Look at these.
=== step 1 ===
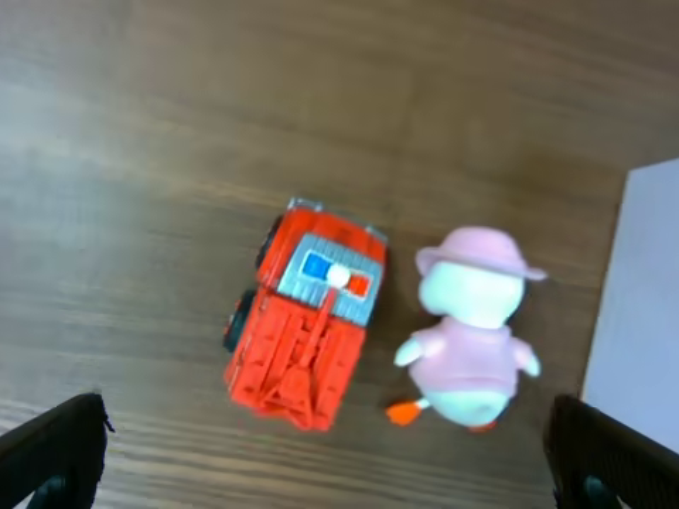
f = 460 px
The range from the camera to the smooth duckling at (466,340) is 0.231 metres.
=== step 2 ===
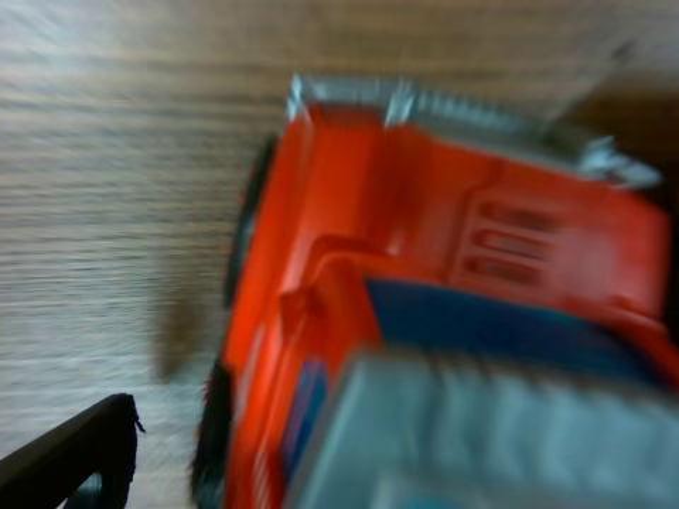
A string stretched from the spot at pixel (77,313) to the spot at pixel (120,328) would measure 0.010 metres.
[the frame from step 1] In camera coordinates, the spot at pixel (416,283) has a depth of 0.269 metres.
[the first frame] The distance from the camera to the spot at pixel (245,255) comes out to 0.250 metres.
